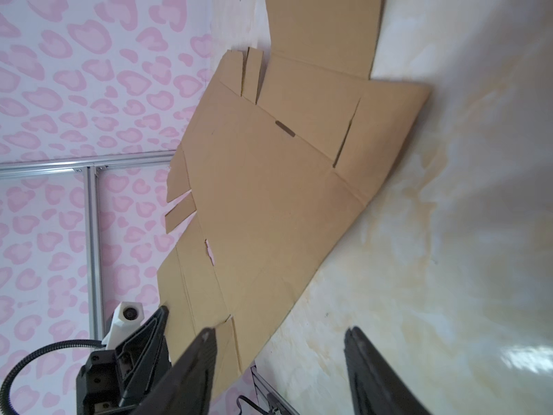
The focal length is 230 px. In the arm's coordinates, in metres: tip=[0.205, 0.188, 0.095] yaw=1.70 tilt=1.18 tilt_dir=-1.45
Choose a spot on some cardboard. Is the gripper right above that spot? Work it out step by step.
Cardboard: at (283, 160)
Going straight down, the gripper lands at: (427, 278)
Error right in the image ≈ -0.126 m
Error up in the image ≈ 0.031 m
Image right, in the arm's axes = (cos(yaw), sin(yaw)) = (cos(1.70), sin(1.70)) = (-0.129, 0.992)
Image up, in the arm's axes = (-sin(yaw), cos(yaw)) = (-0.992, -0.129)
Move = error right · image right + error up · image up = -0.126 · (-0.129, 0.992) + 0.031 · (-0.992, -0.129) = (-0.014, -0.129) m
Goal = tip + move = (0.205, 0.188) + (-0.014, -0.129) = (0.191, 0.059) m
Length of the move = √((-0.014)² + (-0.129)²) = 0.130 m
Lined up (within 0.02 m)? 0.130 ≥ 0.02, so no
